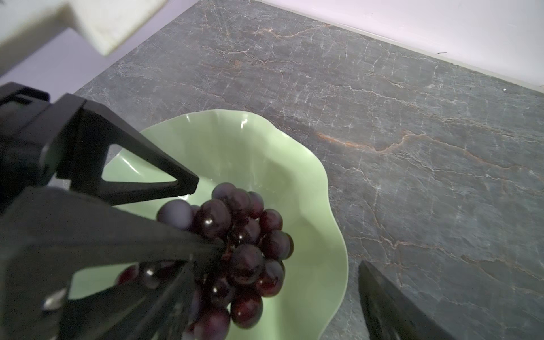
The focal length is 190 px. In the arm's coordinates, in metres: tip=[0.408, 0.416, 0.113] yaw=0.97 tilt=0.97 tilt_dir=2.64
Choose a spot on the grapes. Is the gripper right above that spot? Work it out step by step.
Grapes: pixel (244, 250)
Where the gripper would land: (276, 272)
Error right in the picture: about -0.016 m
Error up in the picture: about 0.010 m
Picture right, in the arm's axes = (cos(yaw), sin(yaw)) = (cos(0.97), sin(0.97)) = (0.565, 0.825)
Picture up, in the arm's axes = (-sin(yaw), cos(yaw)) = (-0.825, 0.565)
Move = error right * picture right + error up * picture up = -0.016 * (0.565, 0.825) + 0.010 * (-0.825, 0.565) = (-0.017, -0.008) m
Goal = tip + move = (0.408, 0.416) + (-0.017, -0.008) = (0.391, 0.408) m
Length of the move = sqrt((-0.017)^2 + (-0.008)^2) = 0.019 m
Lined up (within 0.02 m)? 0.019 < 0.02, so yes
